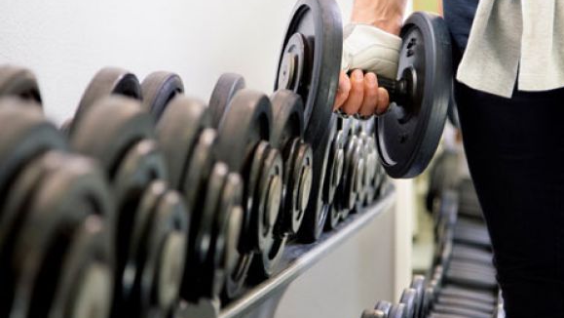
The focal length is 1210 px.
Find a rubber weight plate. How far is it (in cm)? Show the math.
Location: (417, 97)
Edge pixels: (401, 177), (432, 15)
Size in pixels = √((432 − 401)² + (177 − 15)²) = 165 px
Physical size ≈ 21.5 cm
Distance from the camera = focal length × physical size ÷ size in pixels = 1210 × 21.5 ÷ 165 = 157.7 cm
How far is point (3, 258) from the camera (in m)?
0.94
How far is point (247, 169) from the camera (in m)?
1.24
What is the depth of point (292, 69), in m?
1.49
